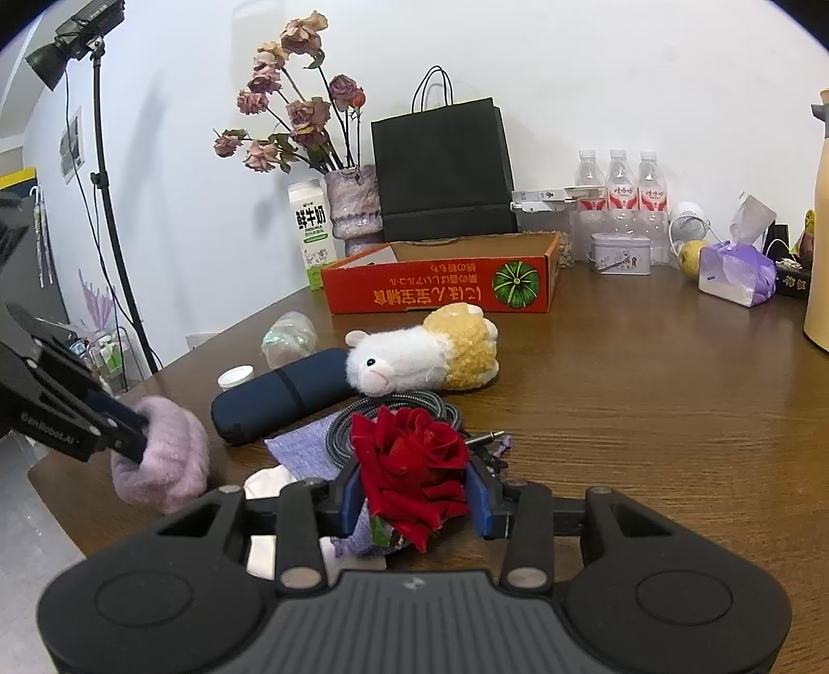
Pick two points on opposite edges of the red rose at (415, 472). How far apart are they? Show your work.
Actual span: about 4.6 cm
Edges: (400, 409), (431, 532)
Apparent span = sqrt((431 - 400)^2 + (532 - 409)^2) = 127 px
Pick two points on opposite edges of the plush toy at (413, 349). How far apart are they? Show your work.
Actual span: about 11.7 cm
Edges: (349, 354), (496, 344)
Apparent span = sqrt((496 - 349)^2 + (354 - 344)^2) = 147 px
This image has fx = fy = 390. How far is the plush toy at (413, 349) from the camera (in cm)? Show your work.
Distance = focal length * actual span / apparent span = 390 * 11.7 / 147 = 31.0 cm
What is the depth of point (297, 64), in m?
0.711
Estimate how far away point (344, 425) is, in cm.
27.6
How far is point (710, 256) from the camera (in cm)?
42.5
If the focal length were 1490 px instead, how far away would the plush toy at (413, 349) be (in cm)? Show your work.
Distance = focal length * actual span / apparent span = 1490 * 11.7 / 147 = 118.6 cm
